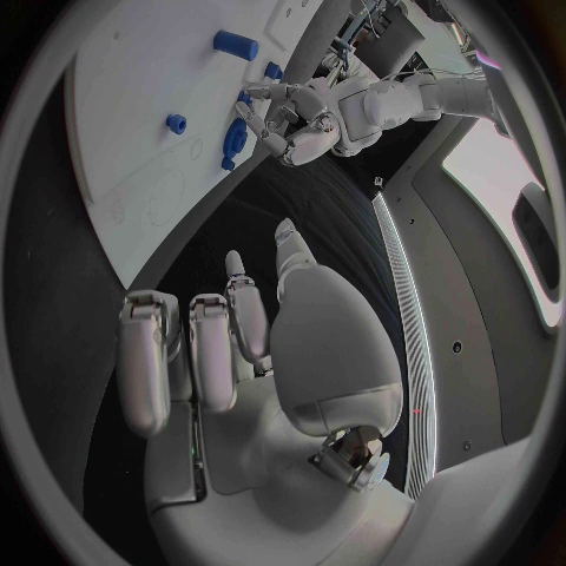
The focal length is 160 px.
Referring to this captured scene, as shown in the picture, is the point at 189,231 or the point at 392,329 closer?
the point at 189,231

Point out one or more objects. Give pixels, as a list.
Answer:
- board (131,131)

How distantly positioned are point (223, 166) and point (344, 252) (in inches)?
42.52

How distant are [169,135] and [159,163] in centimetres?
2.9

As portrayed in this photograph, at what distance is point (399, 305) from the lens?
1.462 meters

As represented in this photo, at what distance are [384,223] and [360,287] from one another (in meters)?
1.762

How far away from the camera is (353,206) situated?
5.645 feet

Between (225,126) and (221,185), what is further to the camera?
(221,185)

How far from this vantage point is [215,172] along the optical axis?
24.9cm

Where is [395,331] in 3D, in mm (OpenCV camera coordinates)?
(1088, 366, 1203)

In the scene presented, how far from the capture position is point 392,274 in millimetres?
1745

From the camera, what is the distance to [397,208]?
2.028 m

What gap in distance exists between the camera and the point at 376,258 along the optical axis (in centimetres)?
155.5

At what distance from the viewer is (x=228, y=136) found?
20.8 centimetres

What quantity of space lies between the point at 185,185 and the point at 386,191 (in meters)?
3.275

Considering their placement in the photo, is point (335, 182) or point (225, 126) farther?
point (335, 182)

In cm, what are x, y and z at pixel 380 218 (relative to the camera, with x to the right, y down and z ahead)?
(173.5, -87.4, 227.9)

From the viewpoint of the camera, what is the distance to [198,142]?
6.19 inches
